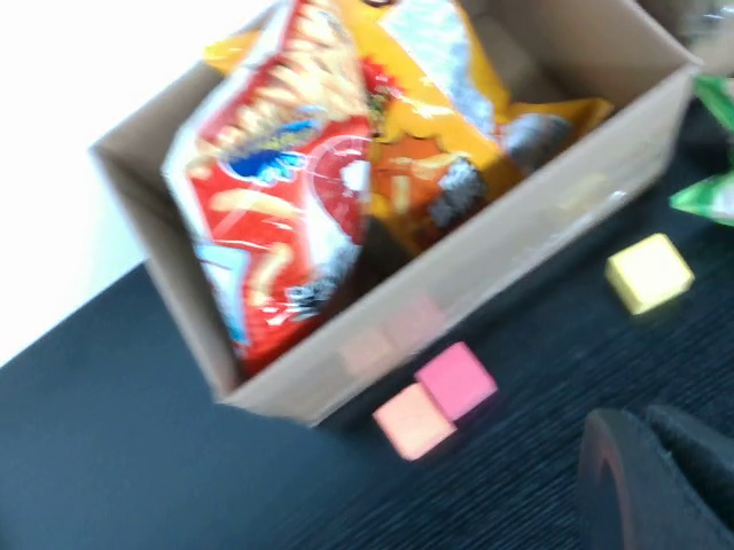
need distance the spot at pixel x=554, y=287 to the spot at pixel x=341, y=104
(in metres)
0.226 metres

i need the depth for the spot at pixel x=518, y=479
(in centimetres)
47.3 centimetres

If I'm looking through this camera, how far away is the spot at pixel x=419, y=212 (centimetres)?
47.9 centimetres

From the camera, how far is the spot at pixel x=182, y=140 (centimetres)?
34.8 centimetres

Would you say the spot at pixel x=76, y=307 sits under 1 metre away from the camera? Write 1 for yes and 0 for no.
1

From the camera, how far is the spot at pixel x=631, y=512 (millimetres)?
80 millimetres

